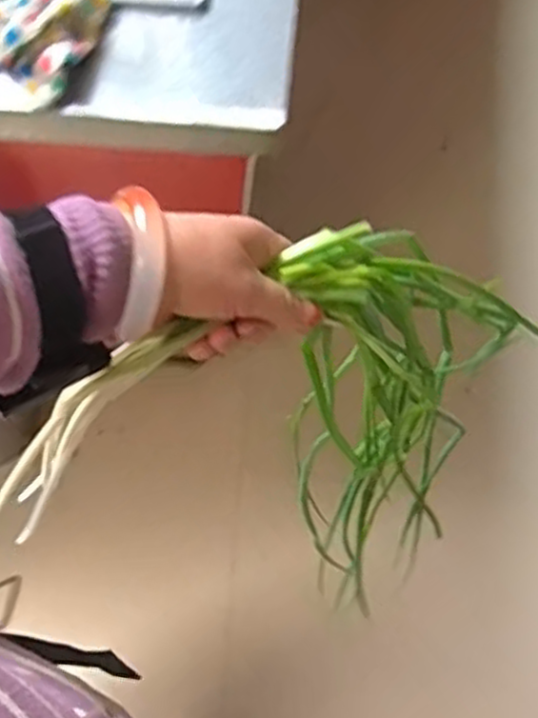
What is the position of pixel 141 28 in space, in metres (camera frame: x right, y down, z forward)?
(-0.122, -0.296, 0.693)

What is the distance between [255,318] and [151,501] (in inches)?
39.39

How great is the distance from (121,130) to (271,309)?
346 mm

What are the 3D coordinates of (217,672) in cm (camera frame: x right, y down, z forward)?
(-10.6, 60.3, 137.6)

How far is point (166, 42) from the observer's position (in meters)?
0.689

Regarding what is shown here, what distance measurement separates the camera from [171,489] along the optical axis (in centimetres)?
134.0

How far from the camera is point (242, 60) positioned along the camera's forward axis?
0.687m

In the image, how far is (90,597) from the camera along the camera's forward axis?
1.331 m

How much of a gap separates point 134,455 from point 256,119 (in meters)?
0.793

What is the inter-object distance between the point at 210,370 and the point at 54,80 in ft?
2.321

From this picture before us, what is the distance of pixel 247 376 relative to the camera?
51.50 inches

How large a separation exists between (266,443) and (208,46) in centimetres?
77.7

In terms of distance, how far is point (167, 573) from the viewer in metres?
1.351

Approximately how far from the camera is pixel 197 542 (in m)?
1.353

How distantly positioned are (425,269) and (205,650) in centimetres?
107.9

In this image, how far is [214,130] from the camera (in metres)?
0.672

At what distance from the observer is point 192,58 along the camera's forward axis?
685mm

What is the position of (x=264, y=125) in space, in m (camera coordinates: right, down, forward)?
(-0.010, -0.197, 0.663)
